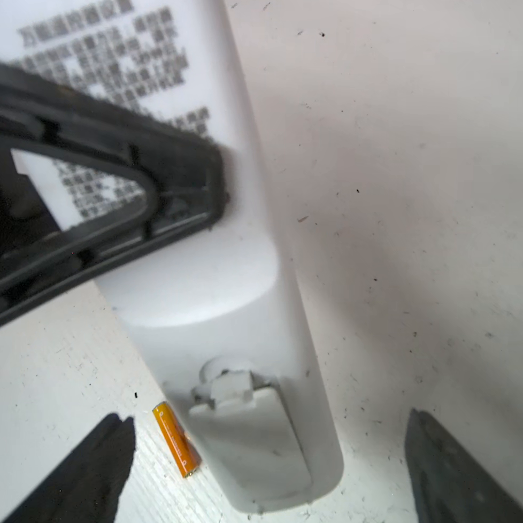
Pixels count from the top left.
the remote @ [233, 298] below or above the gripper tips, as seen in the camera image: above
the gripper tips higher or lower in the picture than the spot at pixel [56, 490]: higher
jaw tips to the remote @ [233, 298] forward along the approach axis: 0.01 metres
